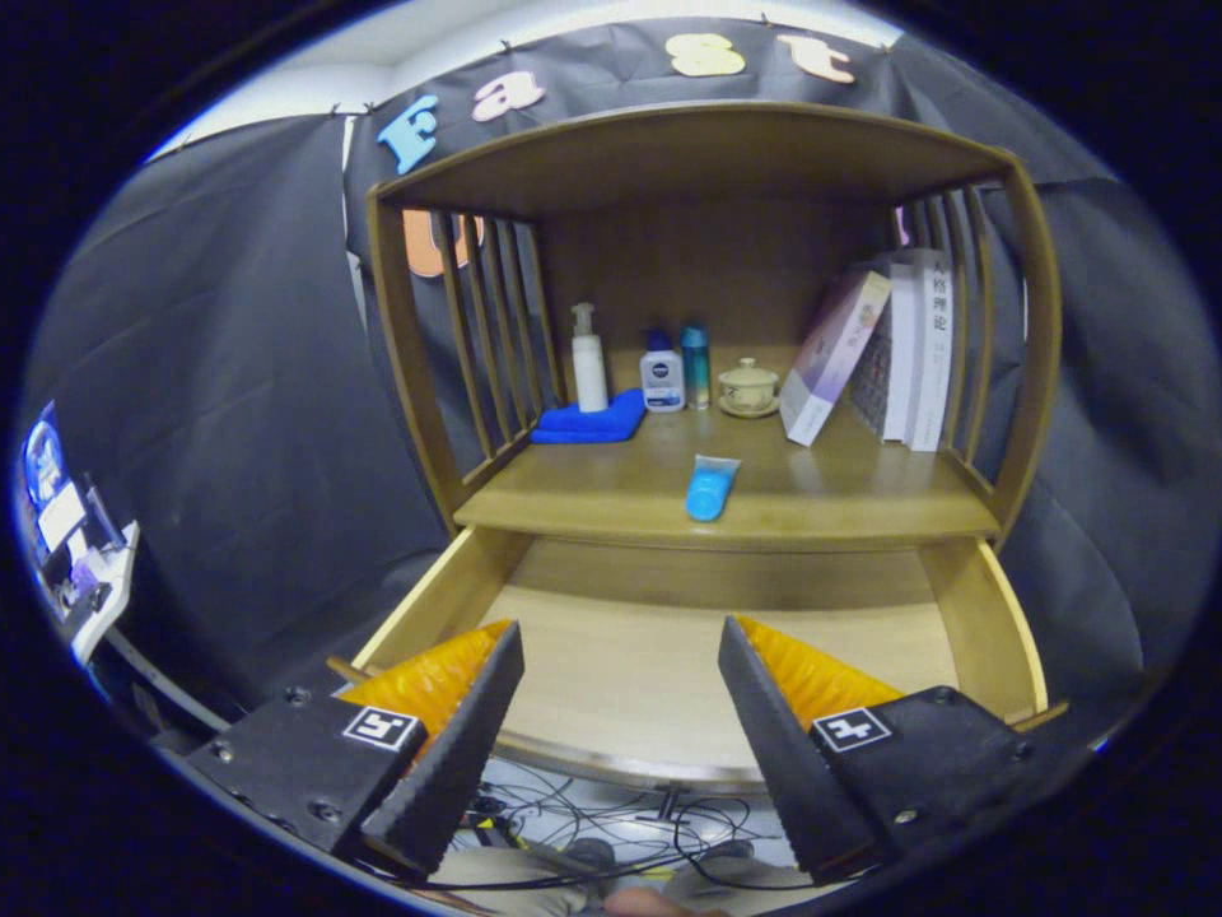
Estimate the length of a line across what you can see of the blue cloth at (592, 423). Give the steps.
Actual size ≈ 16.4 cm
Endpoints: (530, 439), (645, 410)
Apparent size = √((645 − 530)² + (439 − 410)²) = 119 px
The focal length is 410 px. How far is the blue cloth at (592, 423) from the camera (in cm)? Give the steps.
Depth = focal length × actual size / apparent size = 410 × 16.4 / 119 = 56.5 cm
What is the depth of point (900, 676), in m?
0.258
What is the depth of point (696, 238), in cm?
49.4
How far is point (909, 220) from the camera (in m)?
0.335
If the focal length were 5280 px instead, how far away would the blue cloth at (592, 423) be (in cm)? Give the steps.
Depth = focal length × actual size / apparent size = 5280 × 16.4 / 119 = 727.7 cm
